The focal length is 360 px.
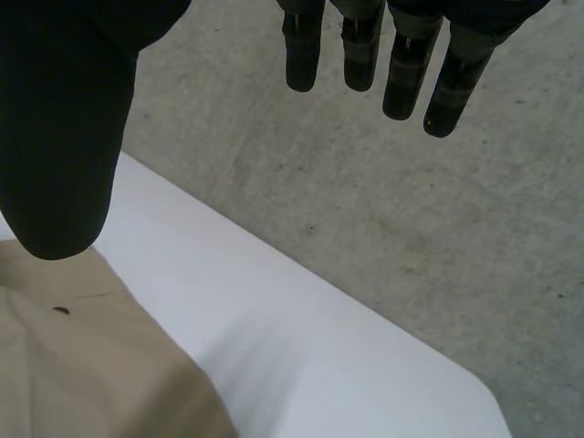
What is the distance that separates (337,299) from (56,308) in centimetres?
45.8

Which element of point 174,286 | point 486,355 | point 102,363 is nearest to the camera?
point 102,363

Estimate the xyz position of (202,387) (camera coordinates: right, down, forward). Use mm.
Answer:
(-83, 165, 343)

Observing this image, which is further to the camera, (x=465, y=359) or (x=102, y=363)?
(x=465, y=359)

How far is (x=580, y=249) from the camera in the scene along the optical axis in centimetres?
59.3

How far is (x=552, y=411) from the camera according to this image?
0.649 m

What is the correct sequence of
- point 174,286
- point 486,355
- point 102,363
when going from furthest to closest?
point 486,355 > point 174,286 > point 102,363

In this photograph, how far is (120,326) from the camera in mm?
356

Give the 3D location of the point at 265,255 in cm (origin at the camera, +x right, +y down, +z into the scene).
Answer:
(-4.5, 7.4, 68.0)

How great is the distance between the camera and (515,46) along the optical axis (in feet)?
1.860

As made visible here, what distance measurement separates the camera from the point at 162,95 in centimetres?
73.8

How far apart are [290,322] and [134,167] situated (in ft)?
1.514

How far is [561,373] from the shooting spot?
0.634 meters

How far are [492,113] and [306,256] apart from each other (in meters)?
0.414

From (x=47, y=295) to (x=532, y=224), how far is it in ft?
2.304

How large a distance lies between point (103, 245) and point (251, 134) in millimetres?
353

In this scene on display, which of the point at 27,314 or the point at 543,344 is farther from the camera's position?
the point at 543,344

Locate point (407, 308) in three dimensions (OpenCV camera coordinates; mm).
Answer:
(227, 178, 687)

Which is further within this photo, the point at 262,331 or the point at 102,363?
the point at 262,331

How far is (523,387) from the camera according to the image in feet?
2.150

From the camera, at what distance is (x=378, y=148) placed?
2.127 feet

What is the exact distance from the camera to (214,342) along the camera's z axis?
426mm

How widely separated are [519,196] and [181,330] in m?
0.573
